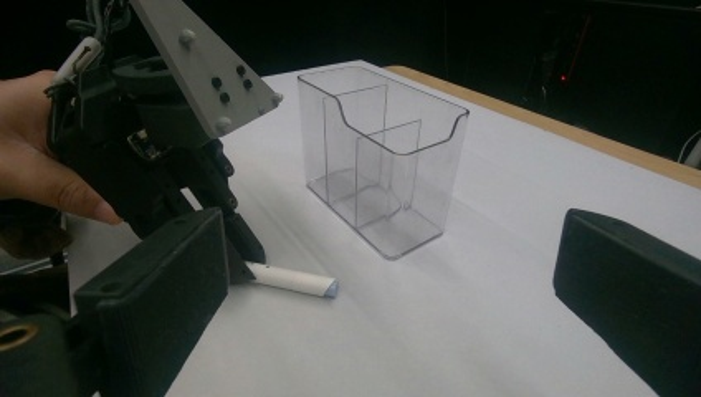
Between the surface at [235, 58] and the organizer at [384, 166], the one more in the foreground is the surface at [235, 58].
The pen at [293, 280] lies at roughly 23.3 cm from the camera.
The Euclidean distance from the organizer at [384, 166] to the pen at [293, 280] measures 9.4 cm.
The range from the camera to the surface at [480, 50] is 167.2 cm.
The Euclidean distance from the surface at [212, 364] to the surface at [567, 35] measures 228.2 cm.
